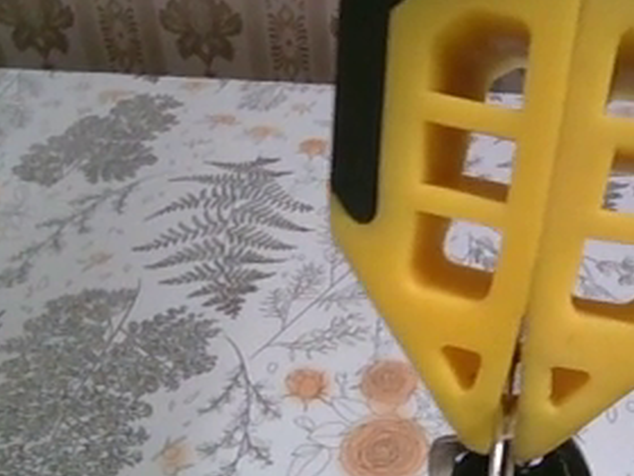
Relative to the camera, is the point at column 254, row 402 nearer than the point at column 576, row 388? Yes or no? -> No
depth of the point at column 134, row 440 -> 41.5cm
camera distance: the point at column 211, row 134 less than the point at column 136, row 239? Yes or no? -> No
Can you tell how far the point at column 515, row 359 is from the camera? -> 10.8cm
Can you tell how far the point at column 336, row 463 is from the camera? -> 39.2cm
